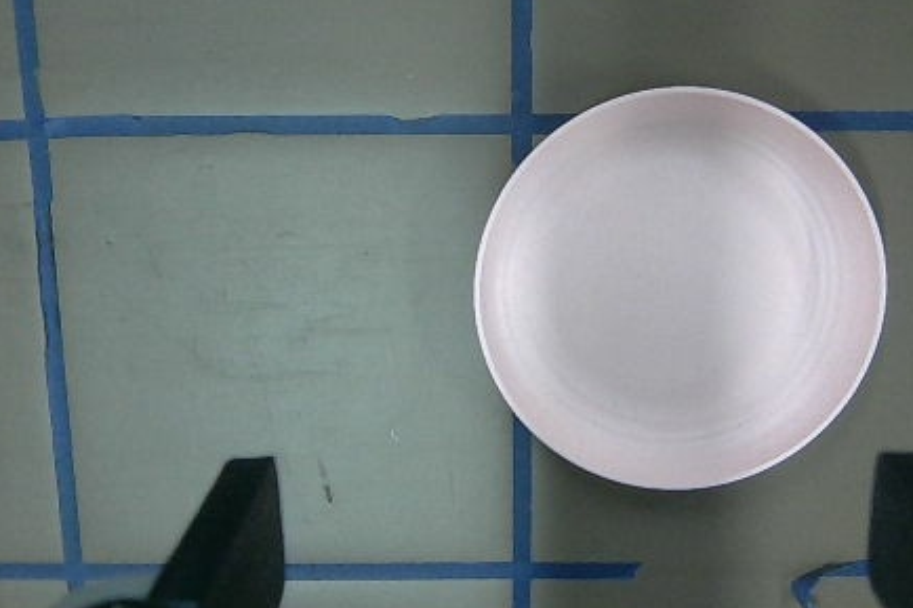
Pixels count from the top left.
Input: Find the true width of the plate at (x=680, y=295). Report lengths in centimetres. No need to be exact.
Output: 20 centimetres
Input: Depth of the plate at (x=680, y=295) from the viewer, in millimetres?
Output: 495 millimetres
